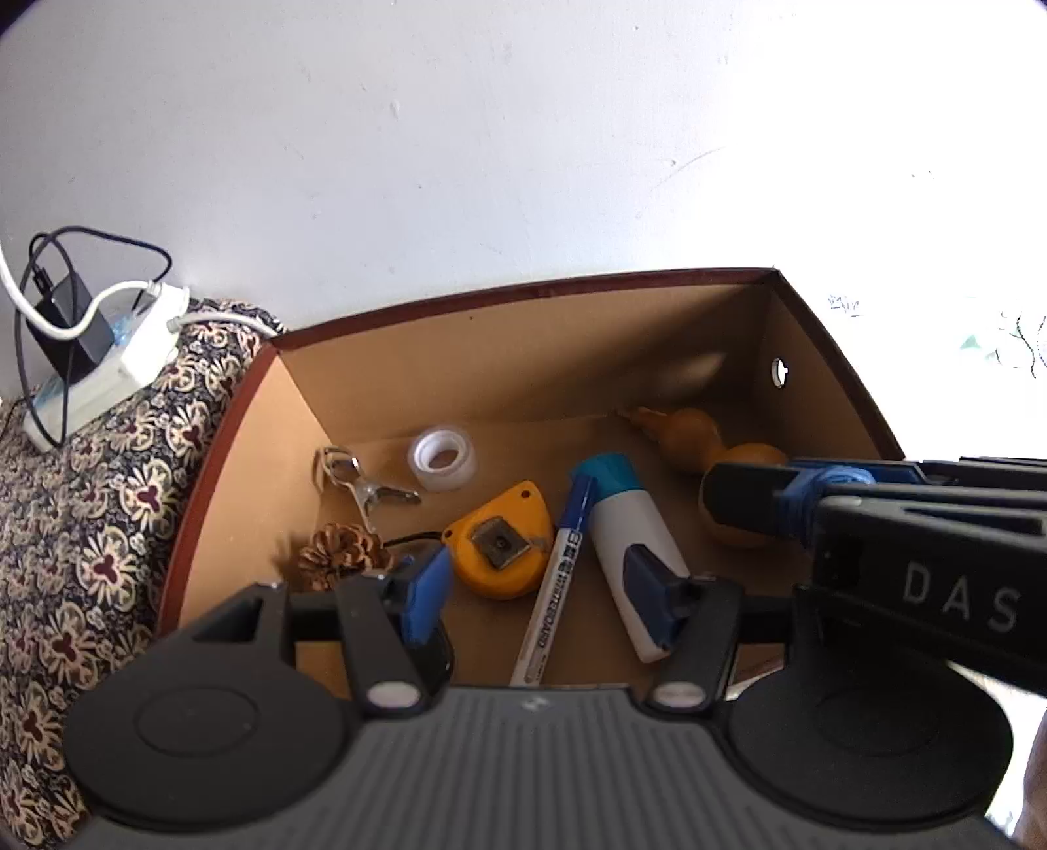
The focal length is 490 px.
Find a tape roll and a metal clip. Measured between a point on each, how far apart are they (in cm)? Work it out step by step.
Tape roll: at (442, 454), depth ≈ 32.8 cm
Metal clip: at (363, 480), depth ≈ 31.3 cm
Offset in the image plane ≈ 5.5 cm
Depth offset = 32.8 - 31.3 = 1.5 cm
Total distance = √(offset in the image plane² + depth offset²) = √(5.5² + 1.5²) = 5.7 cm
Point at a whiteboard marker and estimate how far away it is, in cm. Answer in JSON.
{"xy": [556, 588], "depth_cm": 23.9}
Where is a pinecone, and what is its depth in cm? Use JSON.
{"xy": [337, 552], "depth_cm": 24.8}
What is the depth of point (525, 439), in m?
0.334
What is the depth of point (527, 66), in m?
0.230
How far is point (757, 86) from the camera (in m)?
0.230
